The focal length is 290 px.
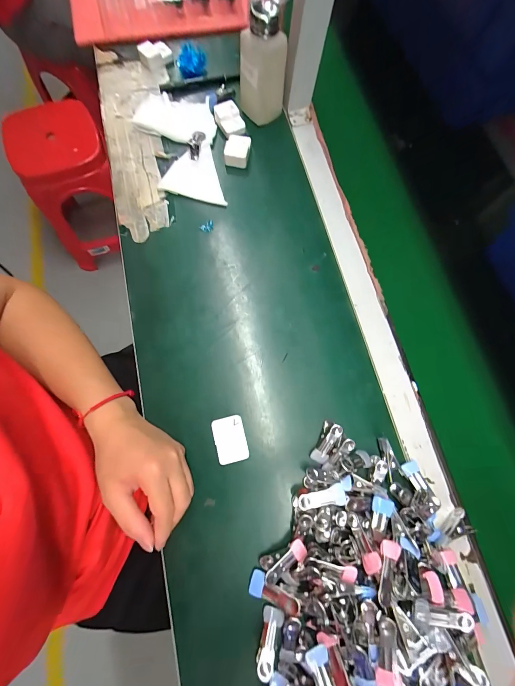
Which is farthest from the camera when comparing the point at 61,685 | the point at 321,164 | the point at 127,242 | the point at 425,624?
the point at 61,685

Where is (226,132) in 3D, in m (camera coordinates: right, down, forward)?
(-0.049, -0.338, 0.456)

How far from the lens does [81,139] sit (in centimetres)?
82.4

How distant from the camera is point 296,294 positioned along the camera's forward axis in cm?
39.4

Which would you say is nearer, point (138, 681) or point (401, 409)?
point (401, 409)

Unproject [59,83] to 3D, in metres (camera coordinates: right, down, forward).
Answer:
(-0.687, -0.900, 0.988)

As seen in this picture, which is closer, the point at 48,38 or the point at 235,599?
the point at 235,599

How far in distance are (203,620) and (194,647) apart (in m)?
0.024

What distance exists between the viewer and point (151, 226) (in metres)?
0.418

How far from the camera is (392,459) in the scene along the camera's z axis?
0.332 m

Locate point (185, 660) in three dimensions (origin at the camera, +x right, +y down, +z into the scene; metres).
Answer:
(-0.075, 0.329, 0.295)

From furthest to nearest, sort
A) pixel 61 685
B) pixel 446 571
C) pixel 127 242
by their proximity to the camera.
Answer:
pixel 61 685
pixel 127 242
pixel 446 571

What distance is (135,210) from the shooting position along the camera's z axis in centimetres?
41.8

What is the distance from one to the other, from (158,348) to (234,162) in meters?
0.310

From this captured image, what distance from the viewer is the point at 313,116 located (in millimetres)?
481

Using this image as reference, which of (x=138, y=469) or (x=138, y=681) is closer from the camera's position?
(x=138, y=469)

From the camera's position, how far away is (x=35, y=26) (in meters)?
0.874

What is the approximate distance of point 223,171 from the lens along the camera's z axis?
45.3 cm

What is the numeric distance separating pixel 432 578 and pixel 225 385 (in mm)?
292

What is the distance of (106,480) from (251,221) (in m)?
0.371

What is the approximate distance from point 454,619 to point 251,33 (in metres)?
0.704

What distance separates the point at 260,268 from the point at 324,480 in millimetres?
281

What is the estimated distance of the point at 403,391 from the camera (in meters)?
0.371
